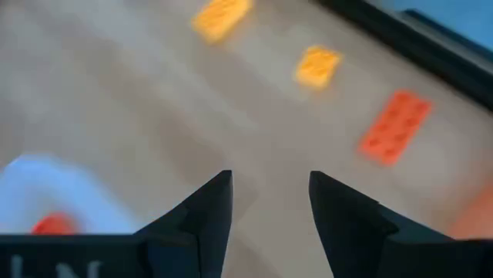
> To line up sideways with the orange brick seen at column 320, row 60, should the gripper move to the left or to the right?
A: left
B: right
B
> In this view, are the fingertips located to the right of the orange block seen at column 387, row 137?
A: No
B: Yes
A
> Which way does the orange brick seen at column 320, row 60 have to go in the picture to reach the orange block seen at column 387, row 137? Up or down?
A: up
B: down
B
